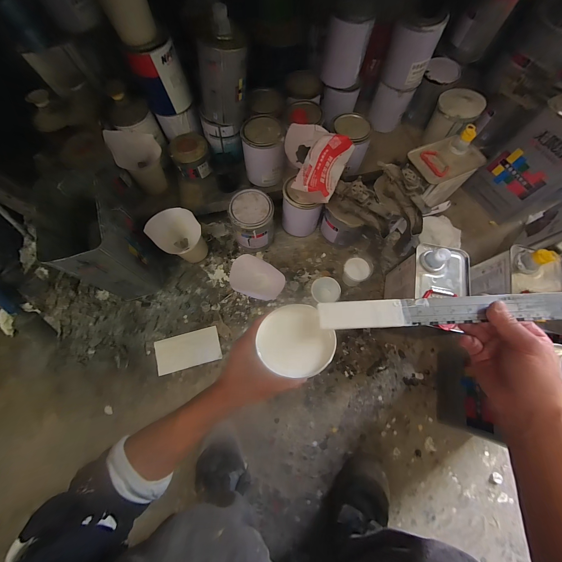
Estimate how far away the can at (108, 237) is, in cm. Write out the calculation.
Edge pixels: (57, 177), (136, 299)
Physical size ~ 32.5 cm
Size in the image = sqrt((136 - 57)**2 + (299 - 177)**2) = 145 px
Focal length ~ 240 px
Depth = focal length * physical size / size in the image = 240 * 32.5 / 145 = 53.8 cm
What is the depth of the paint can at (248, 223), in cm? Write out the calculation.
Edge pixels: (250, 188), (251, 251)
Physical size ~ 16.4 cm
Size in the image = sqrt((251 - 250)**2 + (251 - 188)**2) = 63 px
Depth = focal length * physical size / size in the image = 240 * 16.4 / 63 = 62.5 cm
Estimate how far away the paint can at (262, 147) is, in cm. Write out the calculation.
Edge pixels: (259, 115), (269, 186)
Physical size ~ 19.0 cm
Size in the image = sqrt((269 - 259)**2 + (186 - 115)**2) = 72 px
Depth = focal length * physical size / size in the image = 240 * 19.0 / 72 = 63.3 cm
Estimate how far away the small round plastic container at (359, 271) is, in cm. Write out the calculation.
Edge pixels: (342, 271), (372, 271)
Physical size ~ 7.6 cm
Size in the image = 372 - 342 = 30 px
Depth = focal length * physical size / size in the image = 240 * 7.6 / 30 = 60.8 cm
